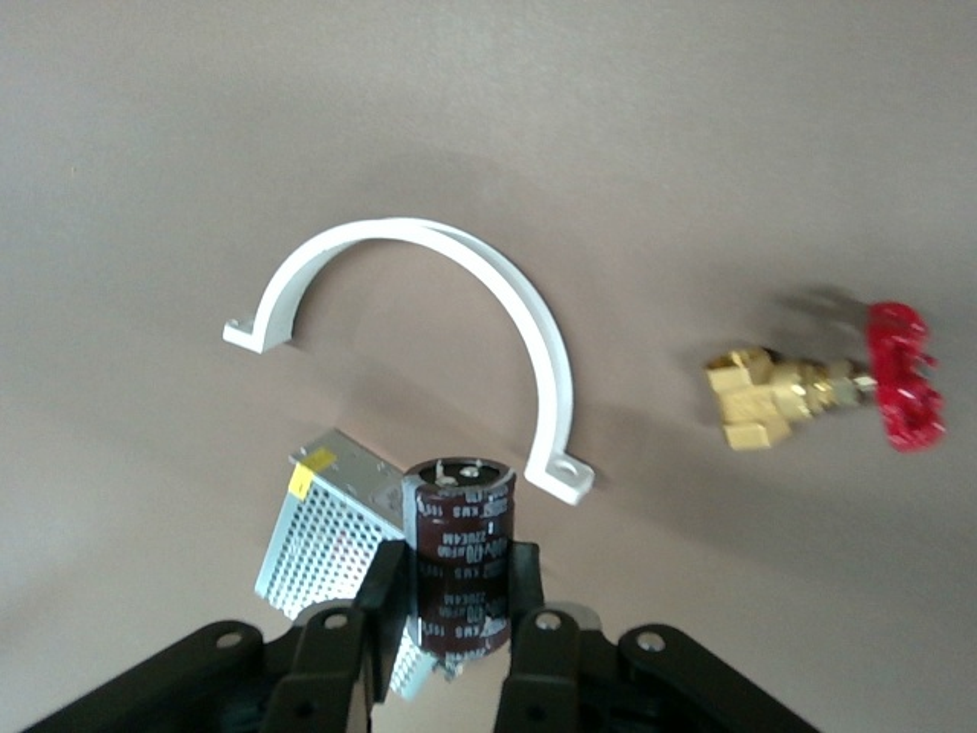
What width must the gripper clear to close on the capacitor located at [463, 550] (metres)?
approximately 0.023 m
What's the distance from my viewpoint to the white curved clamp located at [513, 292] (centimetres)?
approximately 24.2 cm
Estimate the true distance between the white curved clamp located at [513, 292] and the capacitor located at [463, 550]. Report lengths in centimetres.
approximately 12.5 cm
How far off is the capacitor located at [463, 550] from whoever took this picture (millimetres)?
approximately 144 mm
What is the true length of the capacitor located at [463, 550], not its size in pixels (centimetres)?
approximately 5.2 cm
